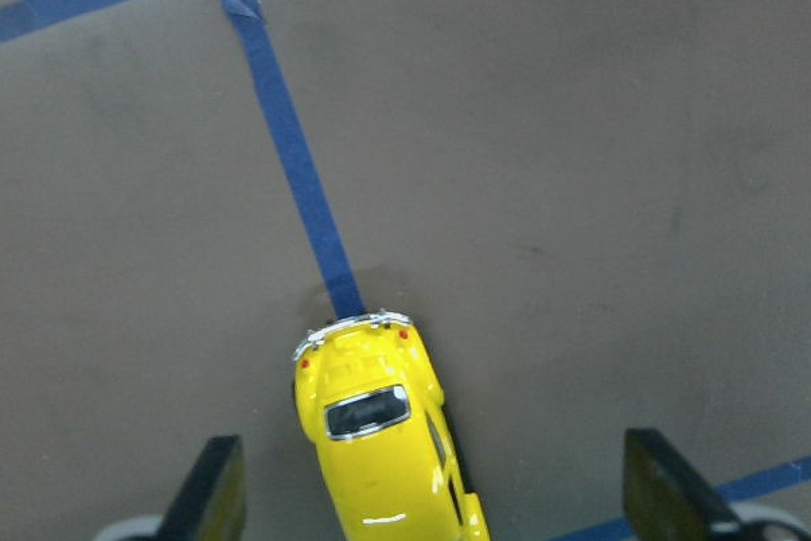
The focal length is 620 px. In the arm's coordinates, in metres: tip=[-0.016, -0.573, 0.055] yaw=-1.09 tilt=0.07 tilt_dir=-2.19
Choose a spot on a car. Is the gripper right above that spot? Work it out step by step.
Car: at (370, 399)
Where the gripper would land: (420, 398)
Gap right in the picture ≈ -0.016 m
Gap up in the picture ≈ 0.000 m
Picture right, in the arm's axes = (cos(yaw), sin(yaw)) = (cos(-1.09), sin(-1.09)) = (0.462, -0.887)
Picture up, in the arm's axes = (-sin(yaw), cos(yaw)) = (0.887, 0.462)
Move = gap right · picture right + gap up · picture up = -0.016 · (0.462, -0.887) + 0.000 · (0.887, 0.462) = (-0.007, 0.014) m
Target = tip + move = (-0.016, -0.573) + (-0.007, 0.014) = (-0.023, -0.559) m
Distance to move = √((-0.007)² + 0.014²) = 0.016 m
Lined up (within 0.02 m)? 0.016 < 0.02, so yes
